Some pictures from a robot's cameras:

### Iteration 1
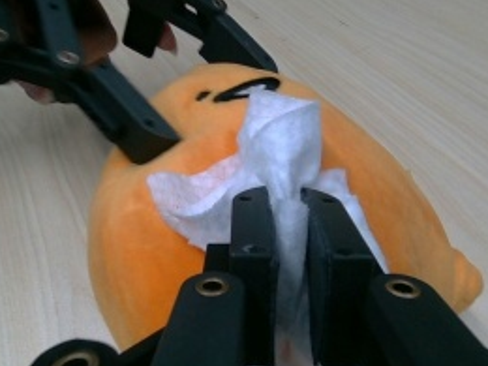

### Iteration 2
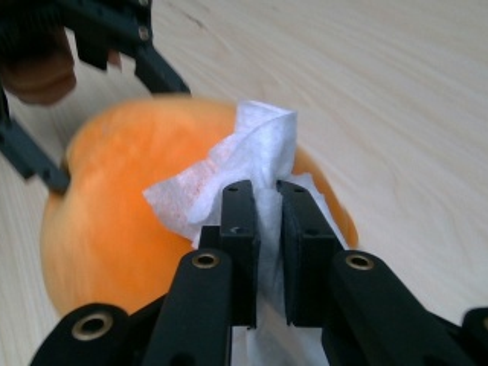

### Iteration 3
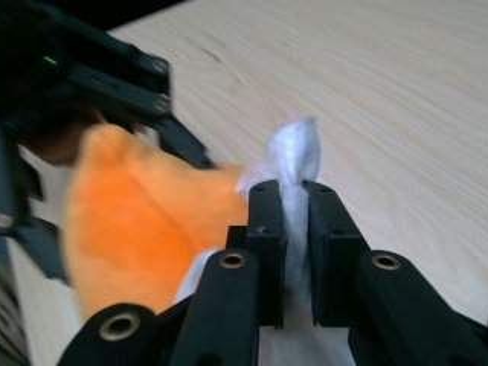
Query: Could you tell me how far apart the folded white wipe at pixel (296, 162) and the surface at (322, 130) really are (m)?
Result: 0.206
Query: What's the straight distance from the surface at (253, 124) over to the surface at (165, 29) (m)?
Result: 0.262
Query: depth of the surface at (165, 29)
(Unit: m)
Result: 0.479
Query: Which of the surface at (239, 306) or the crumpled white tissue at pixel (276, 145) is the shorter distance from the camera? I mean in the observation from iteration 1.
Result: surface at (239, 306)
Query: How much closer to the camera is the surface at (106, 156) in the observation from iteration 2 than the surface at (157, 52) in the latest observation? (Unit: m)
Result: 0.302
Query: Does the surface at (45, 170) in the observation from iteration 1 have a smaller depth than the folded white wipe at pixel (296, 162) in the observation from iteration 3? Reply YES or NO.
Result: NO
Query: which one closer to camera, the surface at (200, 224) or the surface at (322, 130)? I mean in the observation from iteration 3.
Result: surface at (200, 224)
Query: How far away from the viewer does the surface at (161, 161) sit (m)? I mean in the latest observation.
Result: 0.121
